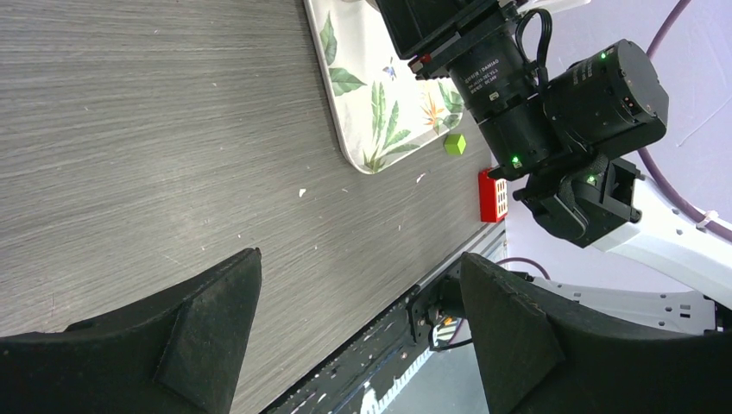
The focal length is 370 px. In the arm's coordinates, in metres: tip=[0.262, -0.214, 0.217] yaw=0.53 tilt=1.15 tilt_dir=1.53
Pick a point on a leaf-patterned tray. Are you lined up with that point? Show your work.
Leaf-patterned tray: at (394, 111)
Spot straight below the gripper: (154, 234)
Offset right in the picture ≈ 0.292 m
Offset up in the picture ≈ 0.150 m
Picture right, in the arm's axes = (cos(yaw), sin(yaw)) = (cos(0.53), sin(0.53)) = (0.863, 0.506)
Picture up, in the arm's axes = (-sin(yaw), cos(yaw)) = (-0.506, 0.863)
Move = offset right × picture right + offset up × picture up = 0.292 × (0.863, 0.506) + 0.150 × (-0.506, 0.863) = (0.176, 0.277) m
Target = tip + move = (0.262, -0.214) + (0.176, 0.277) = (0.438, 0.063) m
Distance to move = √(0.176² + 0.277²) = 0.328 m
Lined up (within 0.02 m)? 0.328 ≥ 0.02, so no
